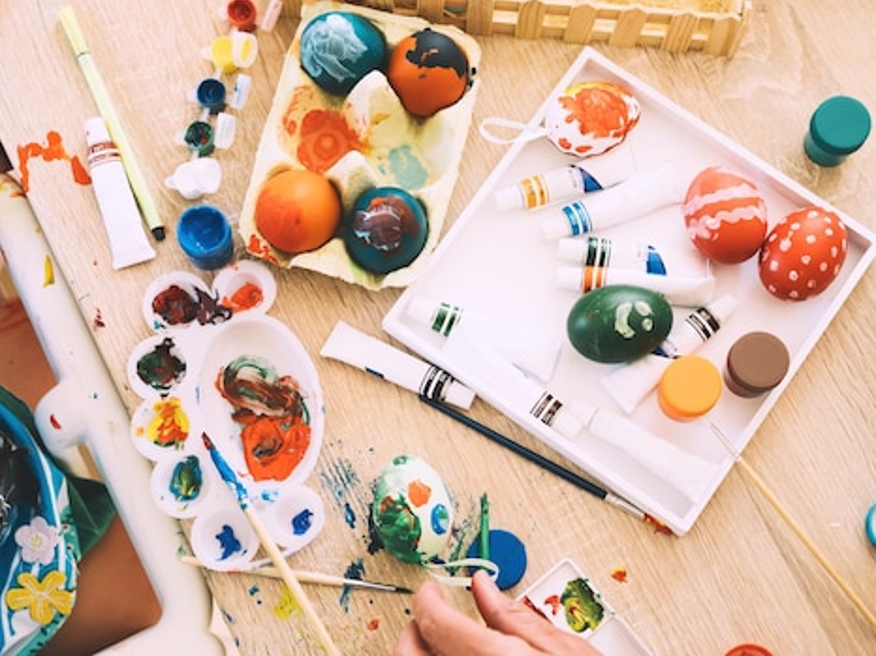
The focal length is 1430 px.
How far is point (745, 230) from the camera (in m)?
0.80
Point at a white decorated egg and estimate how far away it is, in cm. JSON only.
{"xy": [412, 510], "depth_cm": 77.5}
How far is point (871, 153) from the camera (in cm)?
84.7
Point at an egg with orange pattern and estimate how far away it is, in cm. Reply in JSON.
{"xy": [591, 117], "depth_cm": 82.3}
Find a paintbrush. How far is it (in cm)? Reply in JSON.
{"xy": [307, 577], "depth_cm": 79.0}
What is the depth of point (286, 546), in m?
0.80
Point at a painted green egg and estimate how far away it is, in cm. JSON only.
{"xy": [619, 324], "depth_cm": 78.6}
